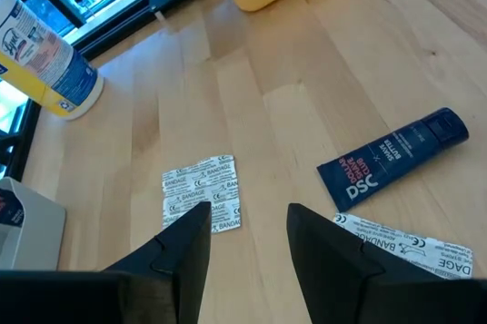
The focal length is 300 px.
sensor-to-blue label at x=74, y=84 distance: 18.4in
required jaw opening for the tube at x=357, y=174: 1.3in
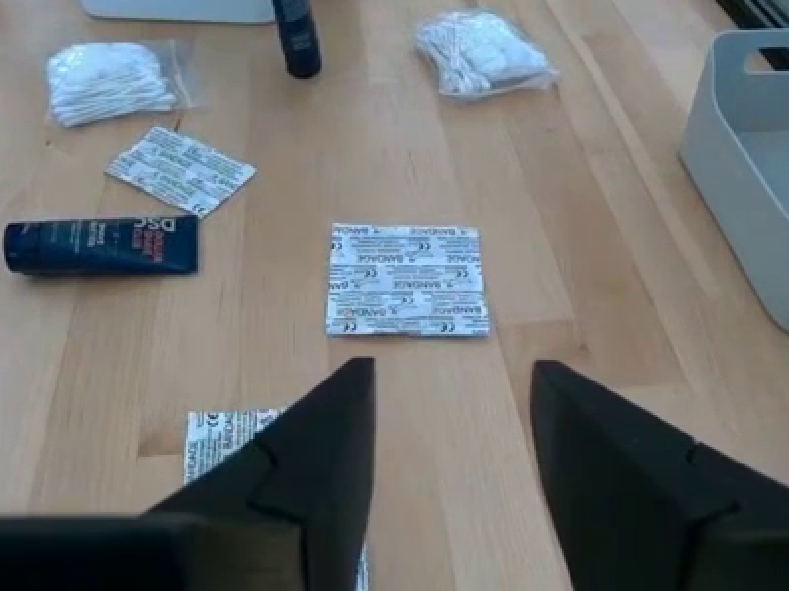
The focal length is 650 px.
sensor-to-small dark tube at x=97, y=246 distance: 14.4in
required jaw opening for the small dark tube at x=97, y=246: 1.2in
